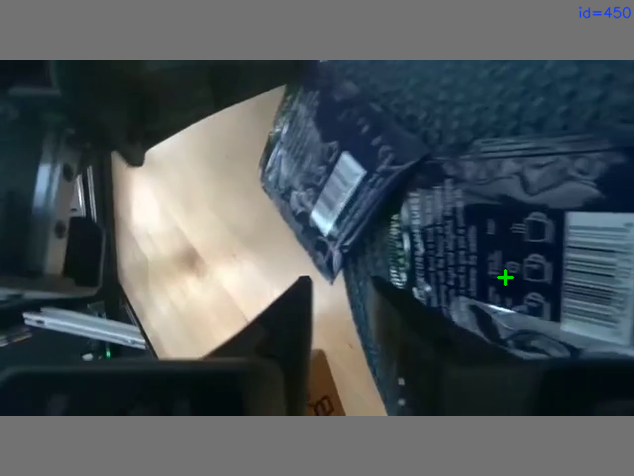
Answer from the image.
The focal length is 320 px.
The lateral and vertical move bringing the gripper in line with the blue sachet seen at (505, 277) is 4.3 centimetres right and 1.3 centimetres up.
